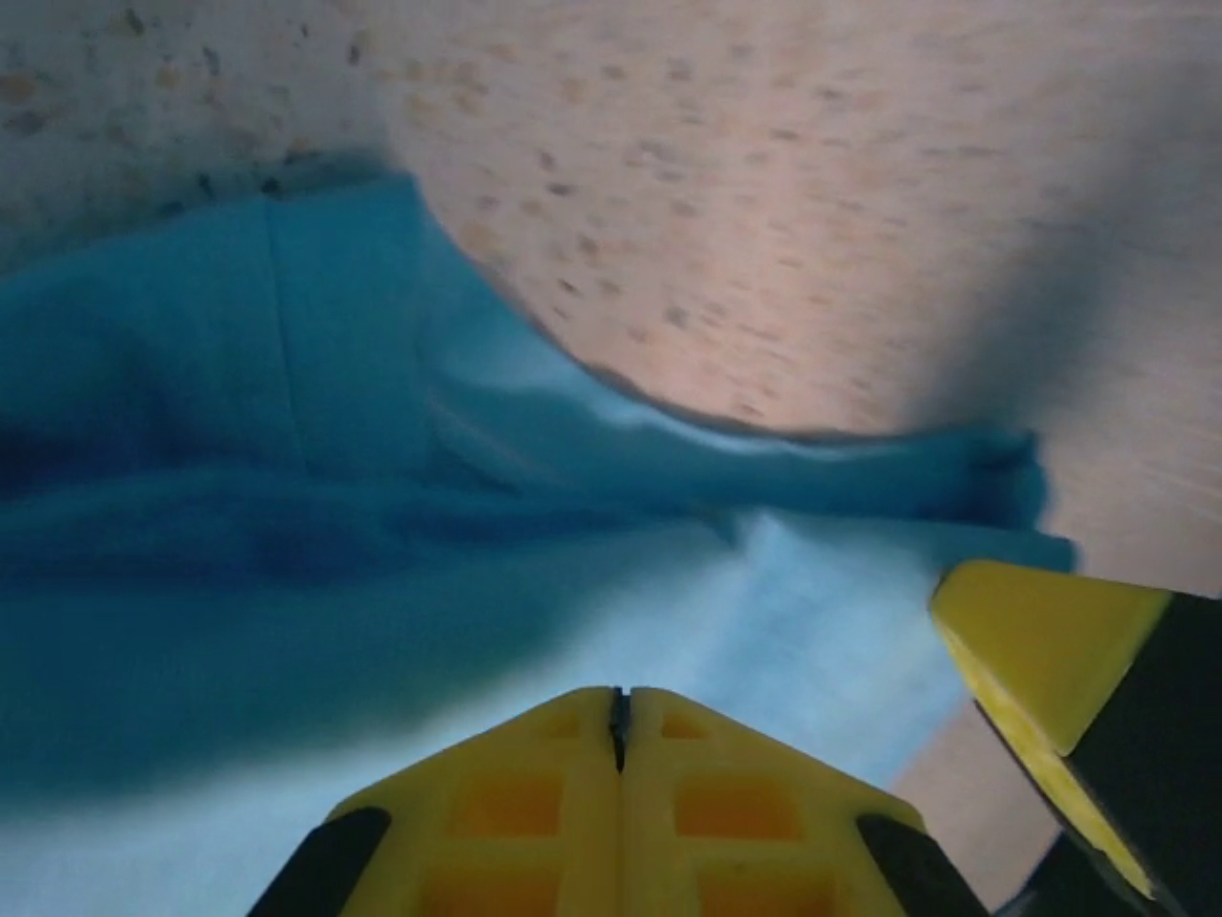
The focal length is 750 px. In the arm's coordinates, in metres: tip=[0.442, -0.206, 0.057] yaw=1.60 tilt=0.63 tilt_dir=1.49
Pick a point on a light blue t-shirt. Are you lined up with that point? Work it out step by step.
Light blue t-shirt: pixel (382, 499)
Spot straight below the gripper: (511, 604)
Gap right in the image ≈ -0.012 m
Gap up in the image ≈ 0.018 m
Image right, in the arm's axes = (cos(yaw), sin(yaw)) = (cos(1.60), sin(1.60)) = (-0.029, 1.000)
Image up, in the arm's axes = (-sin(yaw), cos(yaw)) = (-1.000, -0.029)
Move = gap right × image right + gap up × image up = -0.012 × (-0.029, 1.000) + 0.018 × (-1.000, -0.029) = (-0.018, -0.013) m
Goal = tip + move = (0.442, -0.206) + (-0.018, -0.013) = (0.424, -0.219) m
Distance to move = √((-0.018)² + (-0.013)²) = 0.022 m
Lined up (within 0.02 m)? 0.022 ≥ 0.02, so no
